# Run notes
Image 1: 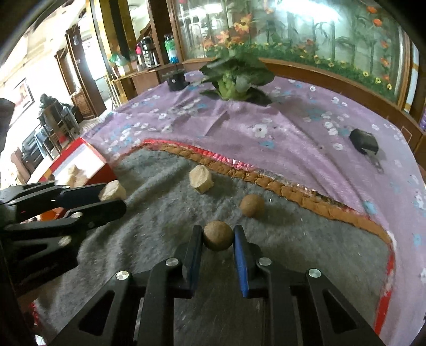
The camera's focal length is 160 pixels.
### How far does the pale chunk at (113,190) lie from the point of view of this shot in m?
0.123

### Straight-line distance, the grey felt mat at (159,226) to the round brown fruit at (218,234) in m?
0.072

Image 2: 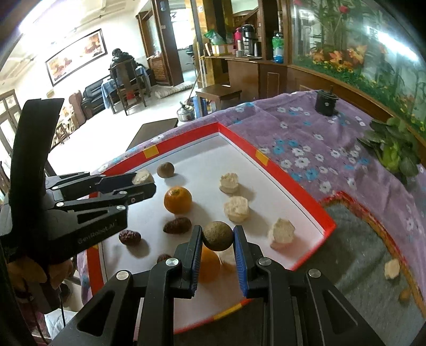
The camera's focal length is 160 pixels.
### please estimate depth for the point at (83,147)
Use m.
1.961

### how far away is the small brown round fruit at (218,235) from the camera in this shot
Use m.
0.107

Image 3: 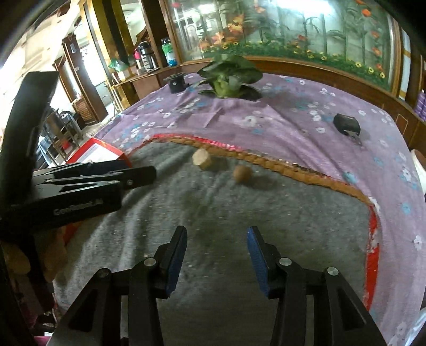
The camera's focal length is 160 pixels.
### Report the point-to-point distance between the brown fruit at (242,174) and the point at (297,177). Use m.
0.067

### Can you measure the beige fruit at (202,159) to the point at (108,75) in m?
2.240

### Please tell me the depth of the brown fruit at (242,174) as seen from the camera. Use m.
0.177

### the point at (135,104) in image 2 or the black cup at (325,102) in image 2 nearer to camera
black cup at (325,102) in image 2

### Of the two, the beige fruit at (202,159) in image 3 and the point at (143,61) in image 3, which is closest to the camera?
beige fruit at (202,159) in image 3

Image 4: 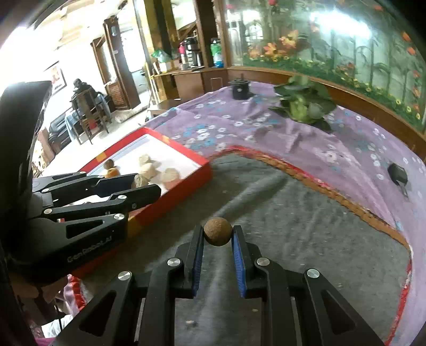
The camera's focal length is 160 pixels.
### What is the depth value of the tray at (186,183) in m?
0.211

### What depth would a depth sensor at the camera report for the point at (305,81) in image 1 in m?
0.796

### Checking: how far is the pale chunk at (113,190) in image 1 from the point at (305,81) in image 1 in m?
1.206

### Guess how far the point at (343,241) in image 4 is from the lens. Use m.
0.148

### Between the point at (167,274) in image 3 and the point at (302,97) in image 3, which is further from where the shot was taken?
point at (302,97) in image 3

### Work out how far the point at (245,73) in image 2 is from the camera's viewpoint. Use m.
1.211

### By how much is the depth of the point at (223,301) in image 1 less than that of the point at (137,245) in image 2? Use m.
0.068

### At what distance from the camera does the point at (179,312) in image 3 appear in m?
0.116

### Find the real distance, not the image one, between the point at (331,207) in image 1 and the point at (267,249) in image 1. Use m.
0.078

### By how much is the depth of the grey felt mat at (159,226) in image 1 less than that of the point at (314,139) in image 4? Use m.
0.131

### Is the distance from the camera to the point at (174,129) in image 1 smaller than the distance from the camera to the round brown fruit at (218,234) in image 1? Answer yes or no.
no

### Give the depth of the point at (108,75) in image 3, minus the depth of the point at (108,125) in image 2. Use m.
-0.908

